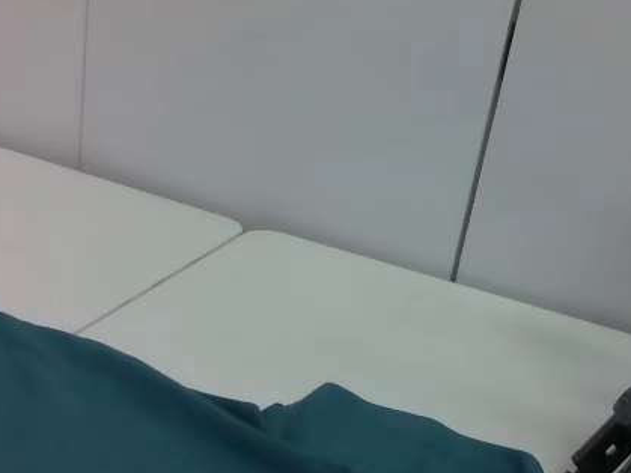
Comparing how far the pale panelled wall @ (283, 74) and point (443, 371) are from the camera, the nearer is point (443, 371).
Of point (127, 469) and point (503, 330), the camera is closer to point (127, 469).
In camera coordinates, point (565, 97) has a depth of 74.2 cm.
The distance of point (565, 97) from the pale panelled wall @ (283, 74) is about 24.1 cm.
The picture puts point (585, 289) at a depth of 78.0 cm.
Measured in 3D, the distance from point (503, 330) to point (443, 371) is 10.6 cm.
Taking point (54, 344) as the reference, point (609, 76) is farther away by 16.2 cm.
